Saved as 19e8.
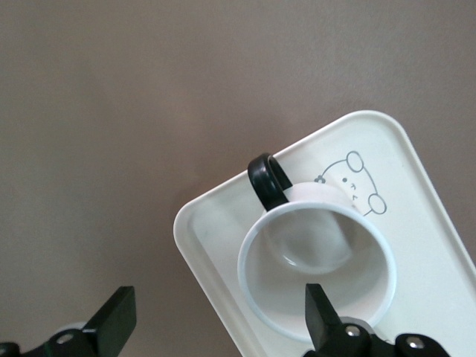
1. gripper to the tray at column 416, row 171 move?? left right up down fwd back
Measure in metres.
Looks like 0.152 m right, 0.065 m up and 0.072 m forward.
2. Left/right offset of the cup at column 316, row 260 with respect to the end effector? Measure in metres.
0.079 m right or so.
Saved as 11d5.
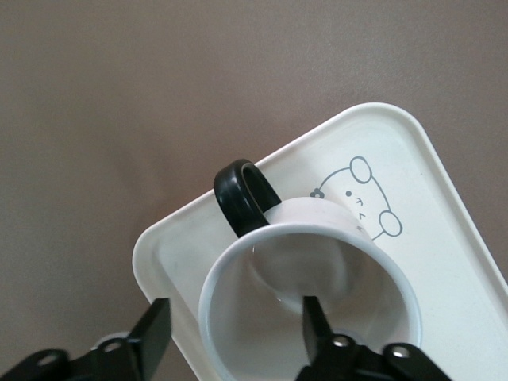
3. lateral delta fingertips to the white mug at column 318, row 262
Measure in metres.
Around 0.052 m right.
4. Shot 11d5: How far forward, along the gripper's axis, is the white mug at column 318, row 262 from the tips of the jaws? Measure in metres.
Something like 0.048 m.
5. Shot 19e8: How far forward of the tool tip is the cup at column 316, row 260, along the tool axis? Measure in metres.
0.094 m forward.
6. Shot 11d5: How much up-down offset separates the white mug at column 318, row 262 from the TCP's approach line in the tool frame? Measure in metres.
Approximately 0.011 m up.
